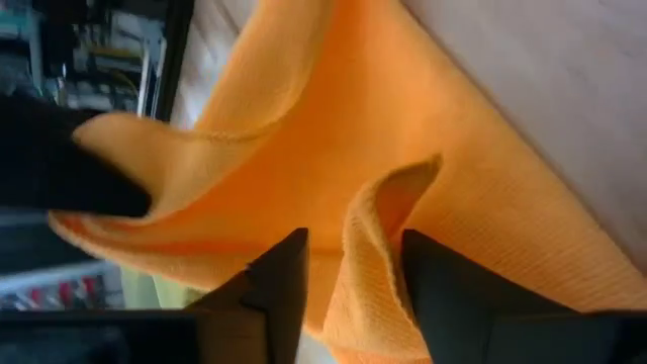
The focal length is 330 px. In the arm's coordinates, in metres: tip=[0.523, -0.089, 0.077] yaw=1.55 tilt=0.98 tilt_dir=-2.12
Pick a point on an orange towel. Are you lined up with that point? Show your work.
Orange towel: at (376, 252)
Going straight down, the gripper lands at: (356, 242)
Error right in the image ≈ 0.006 m
Error up in the image ≈ -0.003 m
Image right, in the arm's axes = (cos(yaw), sin(yaw)) = (cos(1.55), sin(1.55)) = (0.021, 1.000)
Image up, in the arm's axes = (-sin(yaw), cos(yaw)) = (-1.000, 0.021)
Move = error right · image right + error up · image up = 0.006 · (0.021, 1.000) + (-0.003) · (-1.000, 0.021) = (0.003, 0.006) m
Target = tip + move = (0.523, -0.089) + (0.003, 0.006) = (0.526, -0.083) m
Distance to move = √(0.003² + 0.006²) = 0.007 m
Lined up (within 0.02 m)? 0.007 < 0.02, so yes
